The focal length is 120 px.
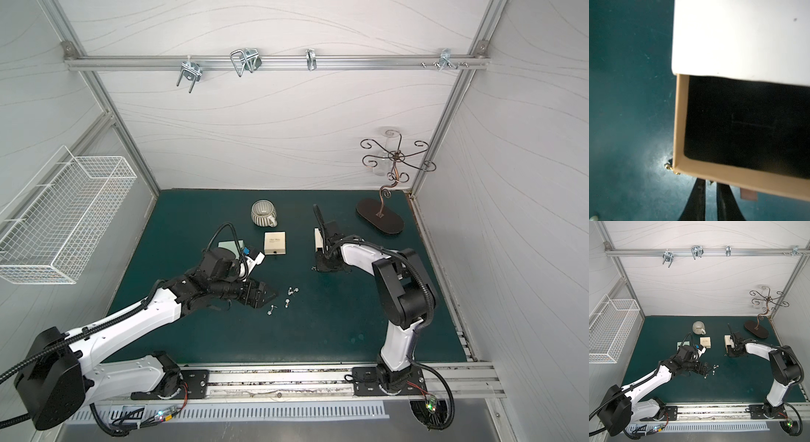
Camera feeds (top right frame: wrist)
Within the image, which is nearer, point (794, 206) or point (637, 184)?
point (794, 206)

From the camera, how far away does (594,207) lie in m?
0.149

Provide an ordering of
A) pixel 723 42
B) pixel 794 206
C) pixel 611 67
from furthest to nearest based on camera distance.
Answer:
pixel 611 67
pixel 794 206
pixel 723 42

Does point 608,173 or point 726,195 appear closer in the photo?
point 726,195

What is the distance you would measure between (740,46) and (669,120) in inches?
3.22

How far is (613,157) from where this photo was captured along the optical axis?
0.134 m

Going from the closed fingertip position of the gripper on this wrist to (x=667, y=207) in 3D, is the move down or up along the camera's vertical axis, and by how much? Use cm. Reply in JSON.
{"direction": "down", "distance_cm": 4.1}

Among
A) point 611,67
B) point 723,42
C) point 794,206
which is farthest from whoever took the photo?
point 611,67

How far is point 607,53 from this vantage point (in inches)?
4.68

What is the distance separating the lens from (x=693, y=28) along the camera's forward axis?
0.062m

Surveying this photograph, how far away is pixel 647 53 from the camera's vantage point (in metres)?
0.110

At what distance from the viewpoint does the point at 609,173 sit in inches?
5.41

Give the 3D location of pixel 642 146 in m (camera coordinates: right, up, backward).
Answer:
(-0.055, -0.033, -0.124)

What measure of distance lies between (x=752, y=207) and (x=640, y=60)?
0.157 metres

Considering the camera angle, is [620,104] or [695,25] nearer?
[695,25]

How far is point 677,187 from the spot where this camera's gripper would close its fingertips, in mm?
45

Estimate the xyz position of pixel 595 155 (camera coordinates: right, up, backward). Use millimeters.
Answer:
(-111, -45, -138)

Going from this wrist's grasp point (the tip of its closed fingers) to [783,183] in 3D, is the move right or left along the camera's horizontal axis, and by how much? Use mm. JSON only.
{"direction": "right", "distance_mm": 38}

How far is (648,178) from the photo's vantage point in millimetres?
127

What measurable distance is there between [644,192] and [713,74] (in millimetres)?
134

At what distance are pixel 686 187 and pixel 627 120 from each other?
0.083m

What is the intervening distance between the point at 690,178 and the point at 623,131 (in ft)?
0.257

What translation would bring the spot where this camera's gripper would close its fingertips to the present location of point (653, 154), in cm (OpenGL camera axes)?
(-5.3, 1.1, -2.7)

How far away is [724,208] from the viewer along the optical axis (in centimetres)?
6.8

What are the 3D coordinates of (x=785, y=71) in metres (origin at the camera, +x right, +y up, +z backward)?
(0.040, 0.017, -0.055)

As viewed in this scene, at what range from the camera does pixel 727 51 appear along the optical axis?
6.0 centimetres

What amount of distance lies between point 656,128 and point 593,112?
72mm
